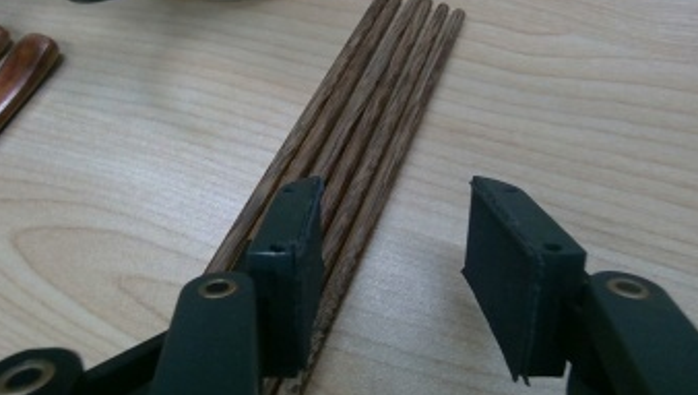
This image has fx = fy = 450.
Query: Checking: how far is the spot at pixel (281, 5) from my camera right now (mm)? Answer in JSON.
Result: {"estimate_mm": 171}
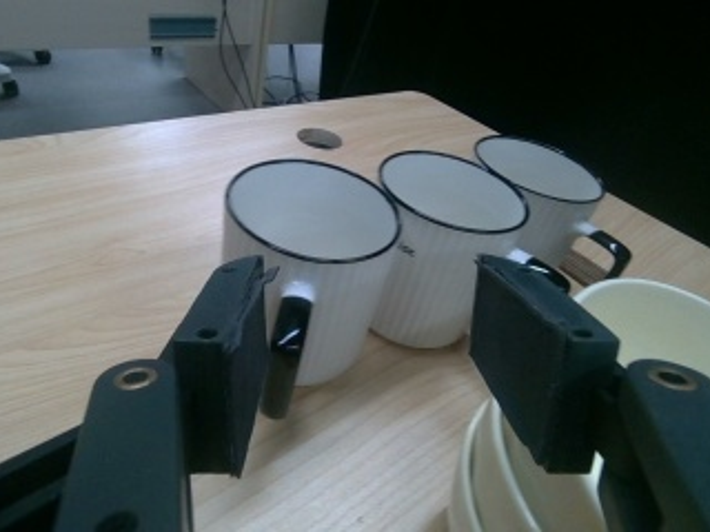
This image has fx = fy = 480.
Query: Checking: how far is the spot at pixel (573, 176) from my camera right now (mm)? Answer in JSON.
Result: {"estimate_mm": 347}
